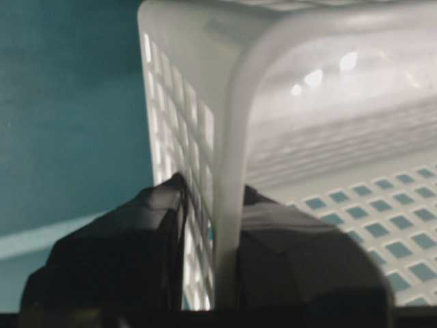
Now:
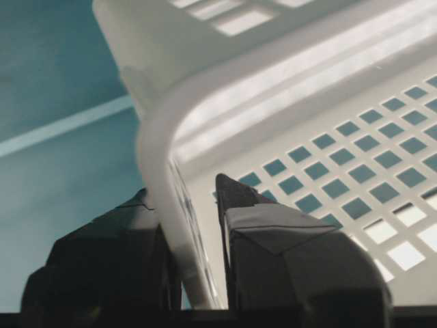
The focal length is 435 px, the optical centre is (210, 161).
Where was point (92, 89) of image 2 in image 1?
[105, 180]
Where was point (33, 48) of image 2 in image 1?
[10, 92]
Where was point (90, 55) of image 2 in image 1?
[117, 120]
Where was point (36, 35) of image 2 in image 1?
[23, 68]
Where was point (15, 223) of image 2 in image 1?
out of view
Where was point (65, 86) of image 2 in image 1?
[57, 169]
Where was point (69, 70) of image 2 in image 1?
[72, 141]
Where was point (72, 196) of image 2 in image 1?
out of view
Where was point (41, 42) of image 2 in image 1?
[29, 84]
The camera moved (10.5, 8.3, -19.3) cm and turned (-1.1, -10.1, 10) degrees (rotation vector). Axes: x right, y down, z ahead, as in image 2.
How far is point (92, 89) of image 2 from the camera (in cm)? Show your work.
Same point in image 1: (105, 180)
Lens distortion: small
Corrected for the turn = (105, 180) rotated by (1.1, 10.1, -10) degrees = (187, 182)
Parallax in x = 187 - 92 = 95 px
Pixels from centre = 187 - 210 = -23 px
Depth = (focal length * move right - pixels from centre * move ahead) / parallax = (435 * 10.5 - (-23) * (-19.3)) / 95 = (4567.5 - 443.9) / 95 = 4123.6 / 95 = 43.4 cm
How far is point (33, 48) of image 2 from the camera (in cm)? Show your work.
Same point in image 1: (10, 92)
Lens distortion: small
Corrected for the turn = (10, 92) rotated by (1.1, 10.1, -10) degrees = (87, 115)
Parallax in y = 115 - 48 = 67 px
Pixels from centre = 115 - 161 = -46 px
Depth = (focal length * move down - pixels from centre * move ahead) / parallax = (435 * 8.3 - (-46) * (-19.3)) / 67 = (3610.5 - 887.8) / 67 = 2722.7 / 67 = 40.6 cm
